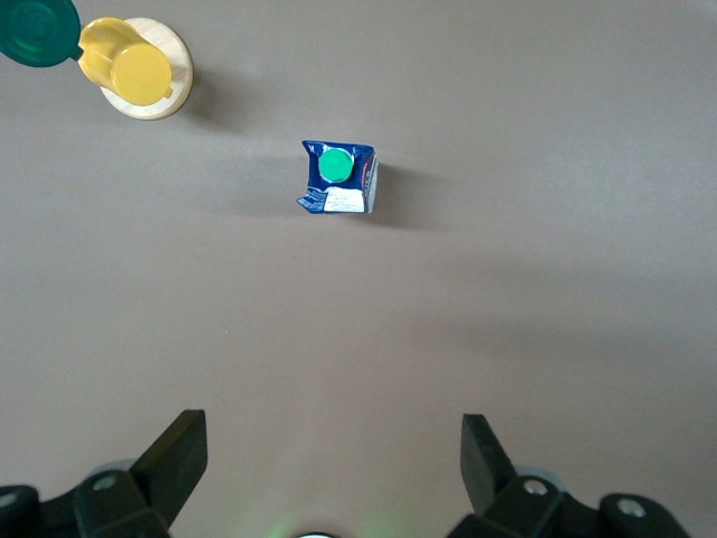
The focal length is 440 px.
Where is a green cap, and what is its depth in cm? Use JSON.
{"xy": [334, 161], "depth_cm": 41.2}
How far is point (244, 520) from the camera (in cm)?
71.2
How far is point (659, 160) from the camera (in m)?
0.589
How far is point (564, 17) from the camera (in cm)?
56.6
